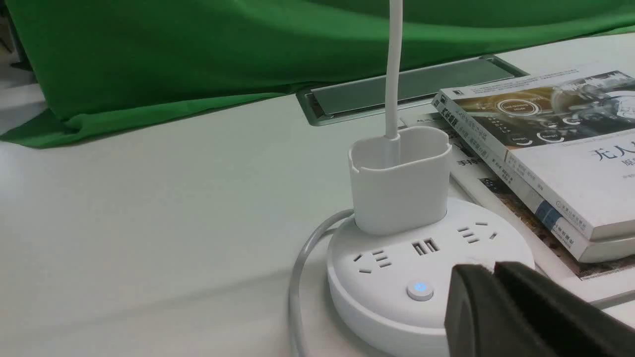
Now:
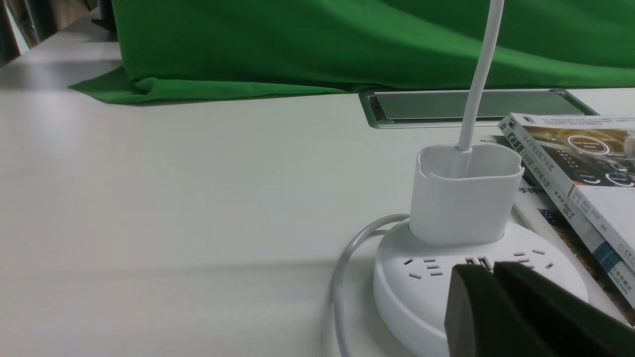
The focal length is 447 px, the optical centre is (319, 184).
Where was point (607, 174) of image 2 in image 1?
[538, 134]
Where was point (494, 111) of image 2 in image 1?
[428, 89]
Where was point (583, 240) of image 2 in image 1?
[524, 202]
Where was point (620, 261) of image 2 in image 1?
[559, 217]
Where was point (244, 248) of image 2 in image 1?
[197, 274]
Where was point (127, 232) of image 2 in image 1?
[73, 282]
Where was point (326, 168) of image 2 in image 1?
[271, 175]
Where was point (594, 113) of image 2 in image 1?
[523, 73]
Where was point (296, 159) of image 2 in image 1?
[240, 172]
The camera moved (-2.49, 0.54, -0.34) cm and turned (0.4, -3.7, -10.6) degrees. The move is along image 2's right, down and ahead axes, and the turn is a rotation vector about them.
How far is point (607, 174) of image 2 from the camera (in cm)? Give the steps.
Same point in image 1: (538, 134)
Lens distortion: small
Corrected for the turn = (538, 134) rotated by (-0.4, 3.7, 10.6) degrees = (580, 181)
Disparity in x = 580 - 607 = -27 px
Pixels from centre = 580 - 319 = 261 px
Depth = (focal length * move right - pixels from centre * move ahead) / disparity = (447 * (-2.49) - 261 * (-0.34)) / (-27) = (-1113.03 - (-88.74)) / (-27) = -1024.29 / (-27) = 37.9 cm
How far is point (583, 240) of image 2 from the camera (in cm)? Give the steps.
Same point in image 1: (524, 202)
Lens distortion: small
Corrected for the turn = (524, 202) rotated by (-0.4, 3.7, 10.6) degrees = (553, 247)
Disparity in x = 553 - 583 = -30 px
Pixels from centre = 553 - 319 = 234 px
Depth = (focal length * move right - pixels from centre * move ahead) / disparity = (447 * (-2.49) - 234 * (-0.34)) / (-30) = (-1113.03 - (-79.56)) / (-30) = -1033.47 / (-30) = 34.4 cm
